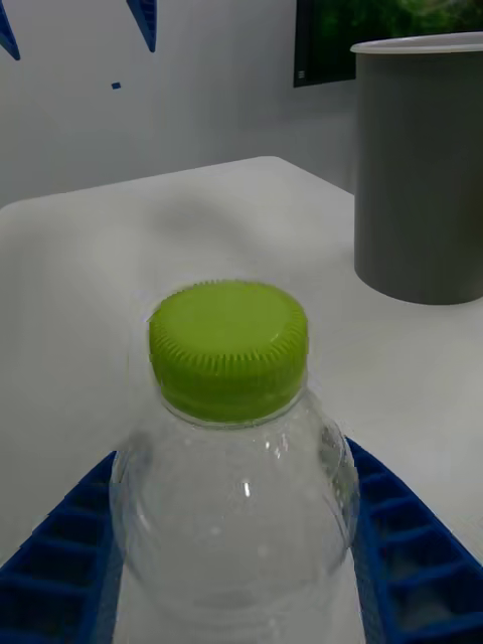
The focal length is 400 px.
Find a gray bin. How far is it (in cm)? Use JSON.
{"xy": [420, 188], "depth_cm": 34.9}
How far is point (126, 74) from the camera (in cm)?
144.5
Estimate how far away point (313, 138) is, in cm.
189.9
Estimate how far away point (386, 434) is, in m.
0.30
